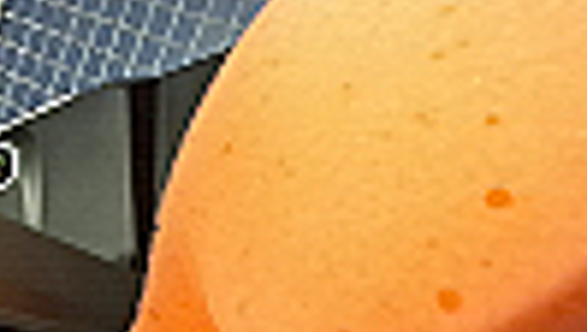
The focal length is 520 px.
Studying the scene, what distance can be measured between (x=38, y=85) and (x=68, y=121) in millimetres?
452

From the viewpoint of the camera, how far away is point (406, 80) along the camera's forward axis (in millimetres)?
80

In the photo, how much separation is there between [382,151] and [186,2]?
0.795 m

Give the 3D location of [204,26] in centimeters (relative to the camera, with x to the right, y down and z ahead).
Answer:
(-13.8, -21.5, 79.8)

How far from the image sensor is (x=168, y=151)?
519 millimetres

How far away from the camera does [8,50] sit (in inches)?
36.96

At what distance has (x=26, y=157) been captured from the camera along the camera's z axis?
54.1 cm

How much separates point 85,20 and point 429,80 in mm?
920

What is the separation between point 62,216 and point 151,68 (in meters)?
0.381

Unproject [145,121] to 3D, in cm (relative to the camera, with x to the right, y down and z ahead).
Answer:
(-15.3, -4.6, 52.2)

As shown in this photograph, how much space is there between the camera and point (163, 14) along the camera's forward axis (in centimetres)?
82.4

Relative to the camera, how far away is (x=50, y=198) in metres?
0.519

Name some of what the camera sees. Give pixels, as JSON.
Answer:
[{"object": "red-orange sponge", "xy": [453, 174]}]

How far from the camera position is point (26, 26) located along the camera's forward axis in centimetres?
92.8

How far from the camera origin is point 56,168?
1.715 ft
